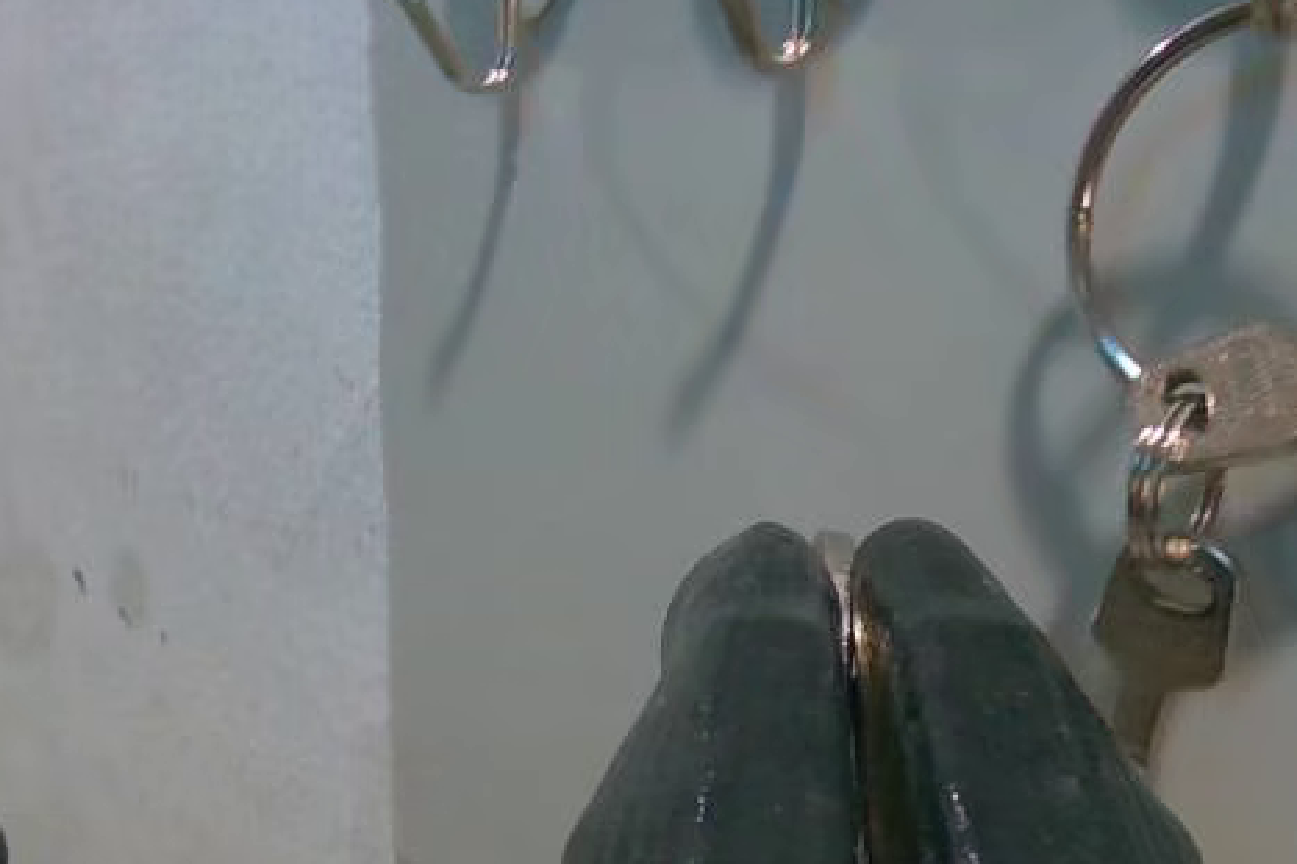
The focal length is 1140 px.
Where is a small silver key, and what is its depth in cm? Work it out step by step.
Pixel: (1165, 618)
Endpoints: (1109, 655), (1223, 655)
Size in pixels = 1223 − 1109 = 114 px
Physical size ≈ 1.3 cm
Distance from the camera = focal length × physical size / size in pixels = 1140 × 1.3 / 114 = 13.0 cm
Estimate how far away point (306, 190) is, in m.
0.260
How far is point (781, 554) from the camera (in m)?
0.089
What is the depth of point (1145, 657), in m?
0.128
